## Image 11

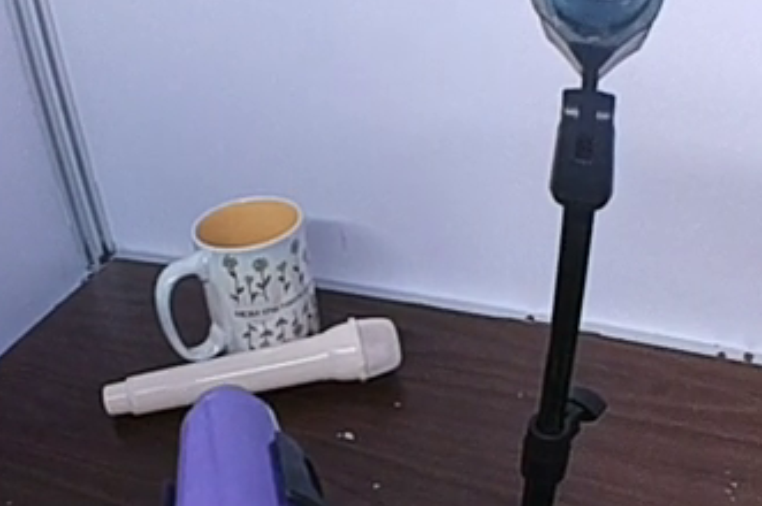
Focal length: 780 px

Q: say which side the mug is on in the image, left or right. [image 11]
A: Left.
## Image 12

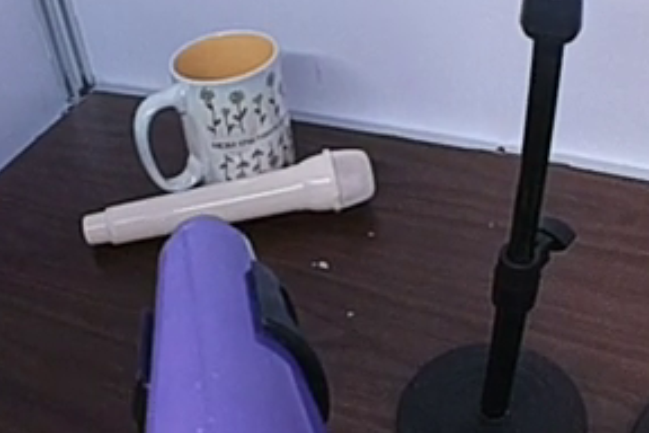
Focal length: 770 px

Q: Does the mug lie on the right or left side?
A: Left.
